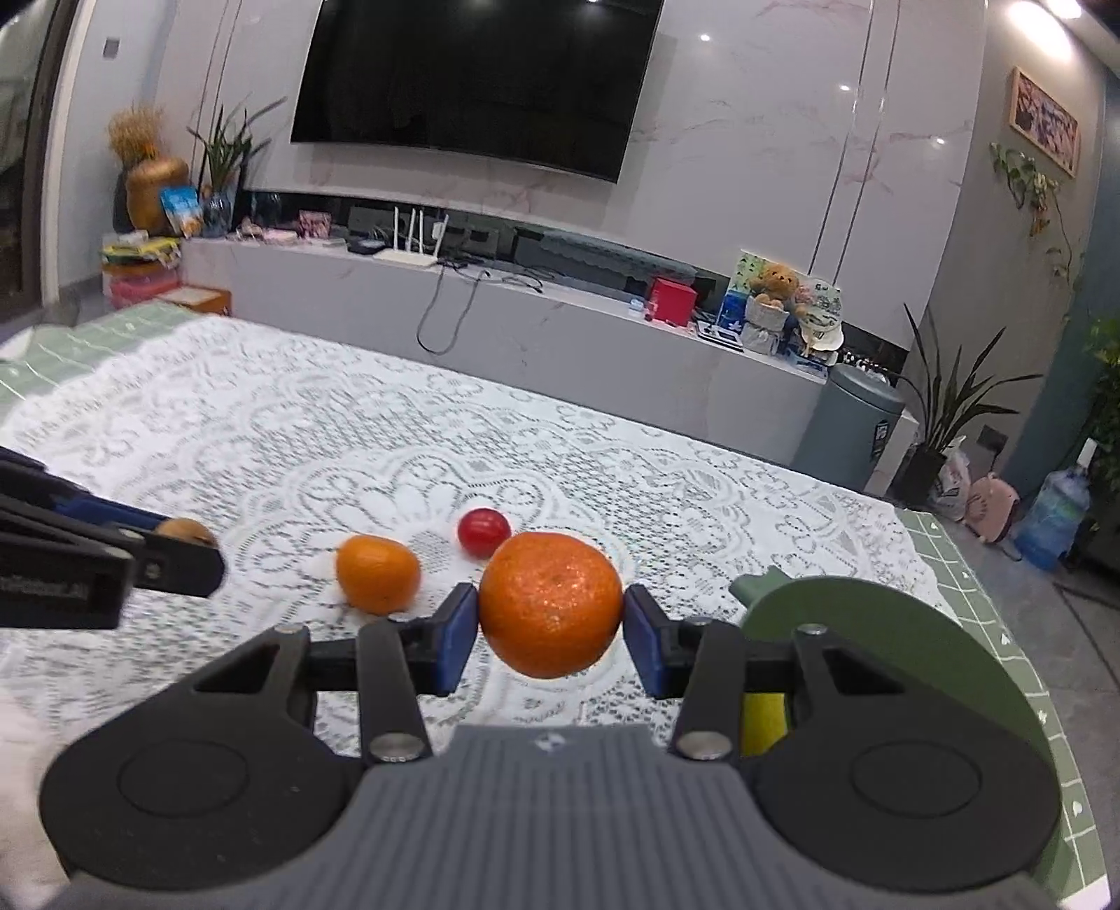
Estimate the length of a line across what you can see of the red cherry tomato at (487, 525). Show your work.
True size ≈ 3.0 cm
Endpoints: (464, 549), (500, 513)
Apparent size = √((500 − 464)² + (549 − 513)²) = 51 px
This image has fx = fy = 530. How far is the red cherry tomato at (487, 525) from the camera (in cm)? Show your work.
Depth = focal length × true size ÷ apparent size = 530 × 3.0 ÷ 51 = 31.2 cm
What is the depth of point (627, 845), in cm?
3.8
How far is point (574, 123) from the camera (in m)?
1.381
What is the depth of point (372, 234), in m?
1.723
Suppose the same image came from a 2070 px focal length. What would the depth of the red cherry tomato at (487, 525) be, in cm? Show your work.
Depth = focal length × true size ÷ apparent size = 2070 × 3.0 ÷ 51 = 121.8 cm
